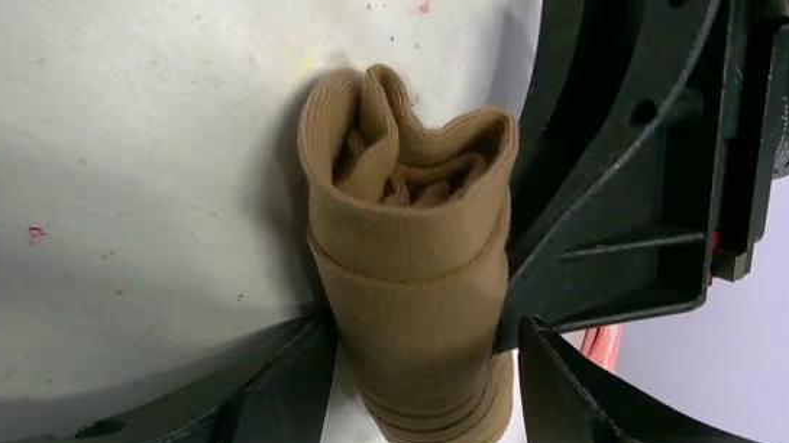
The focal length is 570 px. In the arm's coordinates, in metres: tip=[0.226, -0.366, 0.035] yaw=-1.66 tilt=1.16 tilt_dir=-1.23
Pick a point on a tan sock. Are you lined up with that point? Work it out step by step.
Tan sock: at (448, 403)
Where the gripper would land if lowered vertically: (344, 303)
Offset right in the picture ~ -0.004 m
Offset up in the picture ~ -0.020 m
Picture right, in the arm's axes = (cos(yaw), sin(yaw)) = (cos(-1.66), sin(-1.66)) = (-0.089, -0.996)
Picture up, in the arm's axes = (-sin(yaw), cos(yaw)) = (0.996, -0.089)
Move = offset right * picture right + offset up * picture up = -0.004 * (-0.089, -0.996) + (-0.020) * (0.996, -0.089) = (-0.020, 0.006) m
New position = tip + move = (0.226, -0.366) + (-0.020, 0.006) = (0.206, -0.360) m
Distance to move = sqrt((-0.020)**2 + 0.006**2) = 0.021 m
Lined up (within 0.02 m)? 0.021 >= 0.02, so no
